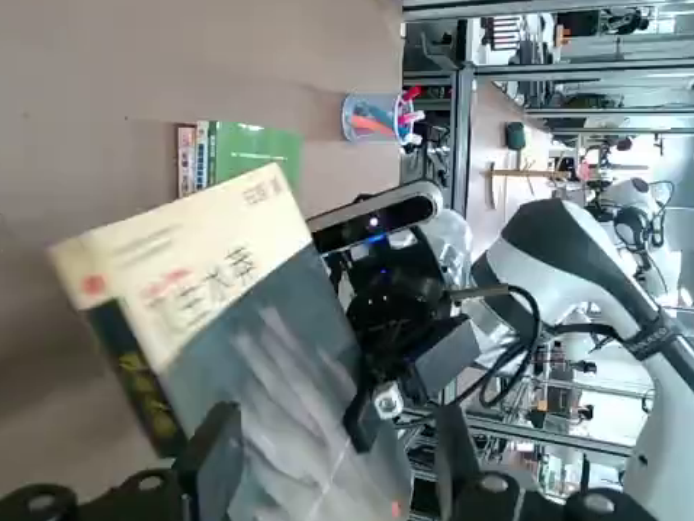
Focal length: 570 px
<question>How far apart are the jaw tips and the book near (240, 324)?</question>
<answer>12.2 cm.</answer>
